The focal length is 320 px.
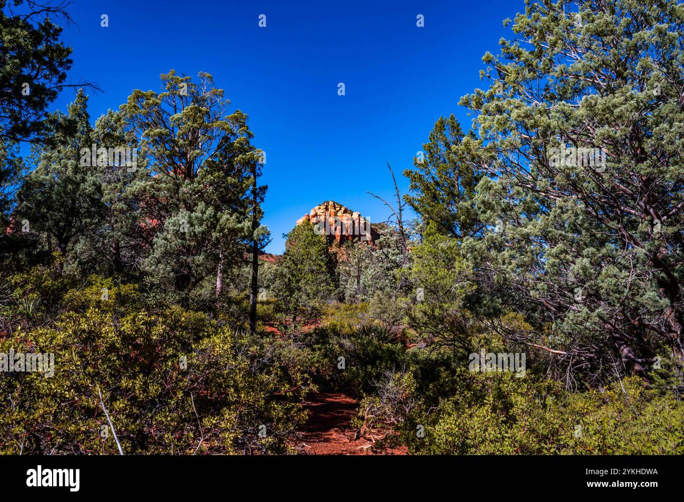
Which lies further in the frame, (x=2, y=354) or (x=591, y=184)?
(x=591, y=184)

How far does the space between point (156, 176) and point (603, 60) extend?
51.2 feet

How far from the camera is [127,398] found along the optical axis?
13.4ft

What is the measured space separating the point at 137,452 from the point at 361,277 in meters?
30.0

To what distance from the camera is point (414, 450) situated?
208 inches

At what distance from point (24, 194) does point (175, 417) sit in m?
14.0

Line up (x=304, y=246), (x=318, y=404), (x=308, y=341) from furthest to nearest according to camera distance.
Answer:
(x=304, y=246) → (x=308, y=341) → (x=318, y=404)

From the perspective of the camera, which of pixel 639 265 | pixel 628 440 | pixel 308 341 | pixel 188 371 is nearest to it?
pixel 628 440

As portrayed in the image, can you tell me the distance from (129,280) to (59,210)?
4.18m

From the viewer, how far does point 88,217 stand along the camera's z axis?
48.6 feet

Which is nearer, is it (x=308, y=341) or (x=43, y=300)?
(x=43, y=300)

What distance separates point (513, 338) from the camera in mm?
9023

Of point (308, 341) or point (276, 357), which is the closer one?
point (276, 357)

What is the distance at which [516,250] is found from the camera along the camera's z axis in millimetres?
7715

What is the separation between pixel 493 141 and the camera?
8.05 meters

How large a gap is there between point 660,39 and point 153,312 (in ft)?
40.2

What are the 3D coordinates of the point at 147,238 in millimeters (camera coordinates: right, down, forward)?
(-9561, -632, 15812)

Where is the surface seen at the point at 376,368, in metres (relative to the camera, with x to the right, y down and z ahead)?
(1.16, 3.91, 10.71)

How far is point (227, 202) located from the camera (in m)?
14.5

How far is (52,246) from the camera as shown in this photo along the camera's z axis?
53.6ft

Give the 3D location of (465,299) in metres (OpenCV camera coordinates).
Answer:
(4.26, 1.66, 11.14)

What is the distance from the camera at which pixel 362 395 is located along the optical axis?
10812mm

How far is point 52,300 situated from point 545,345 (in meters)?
13.9
